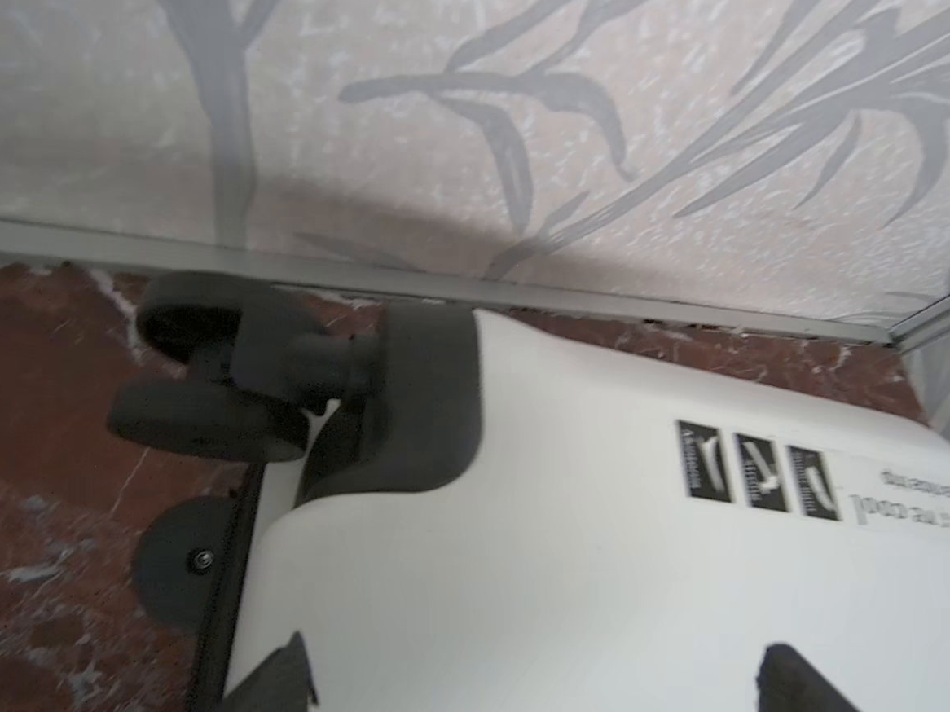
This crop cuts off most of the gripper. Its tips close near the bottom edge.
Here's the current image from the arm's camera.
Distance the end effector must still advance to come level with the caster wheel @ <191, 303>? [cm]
About 9.6 centimeters.
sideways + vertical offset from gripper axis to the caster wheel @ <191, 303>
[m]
It's 0.101 meters left and 0.029 meters up.
